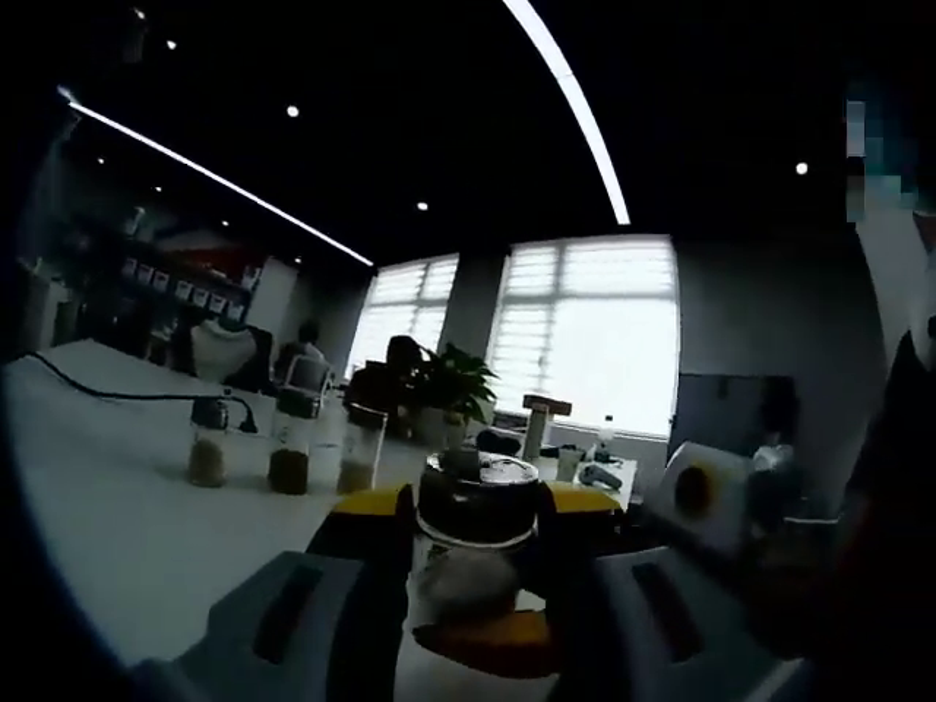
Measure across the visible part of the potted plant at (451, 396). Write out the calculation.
Physical span ≈ 28.7 cm
Edges: (414, 396), (493, 396)
Span in the image = 493 - 414 = 79 px
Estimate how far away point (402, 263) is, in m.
4.073
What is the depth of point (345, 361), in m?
4.221
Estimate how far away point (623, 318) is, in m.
2.352
